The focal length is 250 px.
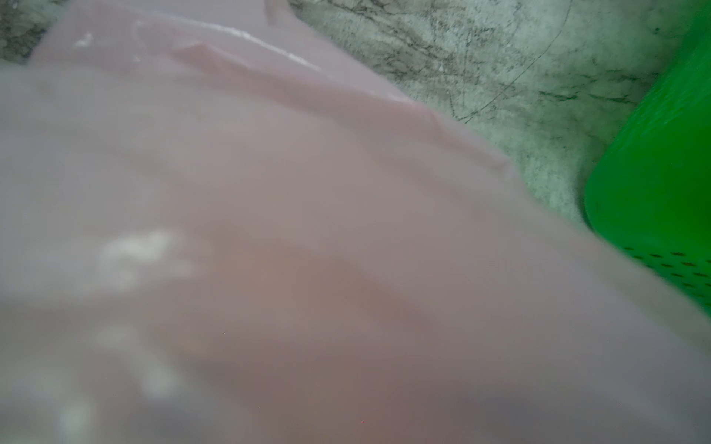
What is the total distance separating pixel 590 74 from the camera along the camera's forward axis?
7.80 inches

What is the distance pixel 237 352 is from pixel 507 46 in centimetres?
28.6

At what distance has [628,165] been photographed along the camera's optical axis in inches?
6.19

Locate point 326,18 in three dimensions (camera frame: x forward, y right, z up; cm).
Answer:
(19.2, -1.5, 14.2)

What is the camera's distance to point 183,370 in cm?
14.9

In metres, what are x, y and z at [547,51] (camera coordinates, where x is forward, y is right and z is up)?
(0.200, 0.163, 0.123)

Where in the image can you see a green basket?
(653, 154)

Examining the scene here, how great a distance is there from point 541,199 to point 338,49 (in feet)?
0.591

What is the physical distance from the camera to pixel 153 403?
0.476 ft

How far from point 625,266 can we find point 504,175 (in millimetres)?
99

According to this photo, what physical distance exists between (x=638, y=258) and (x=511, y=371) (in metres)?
0.116

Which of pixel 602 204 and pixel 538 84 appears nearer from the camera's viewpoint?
pixel 602 204

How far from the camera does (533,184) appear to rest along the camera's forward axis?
0.588 ft

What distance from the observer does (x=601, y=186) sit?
17.1 cm

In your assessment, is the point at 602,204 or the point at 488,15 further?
the point at 488,15

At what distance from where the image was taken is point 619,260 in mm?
172

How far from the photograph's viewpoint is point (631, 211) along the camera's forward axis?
156 millimetres

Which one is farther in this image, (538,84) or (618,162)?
(538,84)
